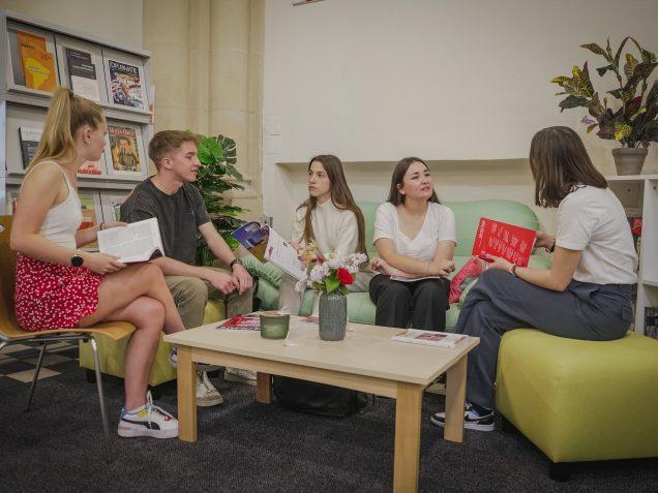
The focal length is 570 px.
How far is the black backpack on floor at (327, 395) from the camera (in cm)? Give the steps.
Opposite edges: (271, 385), (370, 404)
Real size ≈ 41.0 cm
Apparent size = √((370 - 271)² + (404 - 385)²) = 101 px
Distance = focal length × real size / apparent size = 570 × 41.0 / 101 = 231.4 cm
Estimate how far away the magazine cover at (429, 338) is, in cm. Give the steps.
Opposite edges: (395, 334), (461, 341)
Real size ≈ 23.6 cm
Apparent size = √((461 - 395)² + (341 - 334)²) = 66 px
Distance = focal length × real size / apparent size = 570 × 23.6 / 66 = 203.8 cm
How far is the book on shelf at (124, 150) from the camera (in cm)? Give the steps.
Opposite edges: (122, 124), (129, 176)
Real size ≈ 32.1 cm
Apparent size = √((129 - 122)² + (176 - 124)²) = 52 px
Distance = focal length × real size / apparent size = 570 × 32.1 / 52 = 351.9 cm
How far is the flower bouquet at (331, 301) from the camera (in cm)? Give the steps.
Opposite edges: (331, 254), (331, 341)
Real size ≈ 30.5 cm
Apparent size = 341 - 254 = 87 px
Distance = focal length × real size / apparent size = 570 × 30.5 / 87 = 199.8 cm
